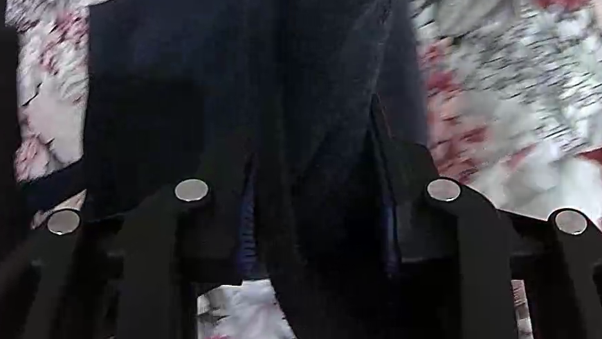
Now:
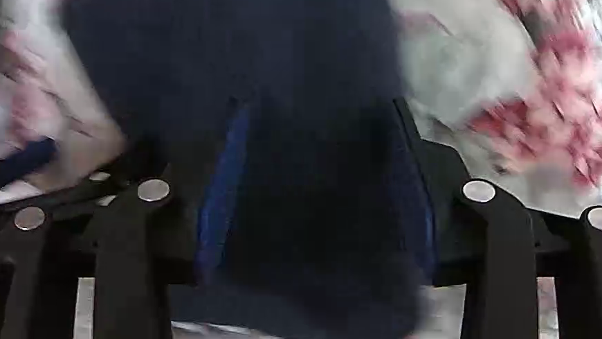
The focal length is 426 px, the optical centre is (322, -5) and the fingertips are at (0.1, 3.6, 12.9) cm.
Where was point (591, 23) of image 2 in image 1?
[454, 67]
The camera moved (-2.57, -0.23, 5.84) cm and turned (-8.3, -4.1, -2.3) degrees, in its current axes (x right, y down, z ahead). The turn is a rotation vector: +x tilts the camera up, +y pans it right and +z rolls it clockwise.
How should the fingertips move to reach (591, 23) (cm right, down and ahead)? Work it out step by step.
Match in image 1: (454, 67)
Lens distortion: too large to triangulate
Depth: about 14.0 cm
Right of the camera: about 10.4 cm
Down from the camera: about 1.1 cm
From the fingertips = (right, down, depth) - fingertips = (10.4, 1.1, 14.0) - (0.1, 3.6, 12.9) = (10.3, -2.5, 1.1) cm
If I closed now, would that point be between the fingertips? no
